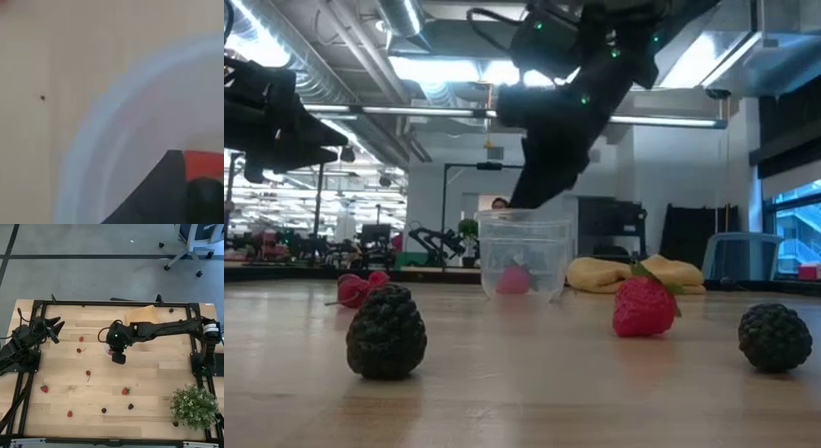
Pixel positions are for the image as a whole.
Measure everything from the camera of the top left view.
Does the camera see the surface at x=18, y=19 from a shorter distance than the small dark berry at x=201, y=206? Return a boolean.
false
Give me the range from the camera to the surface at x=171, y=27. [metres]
0.204
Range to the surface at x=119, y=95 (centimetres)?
19.7
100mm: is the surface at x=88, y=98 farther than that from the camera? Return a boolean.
true
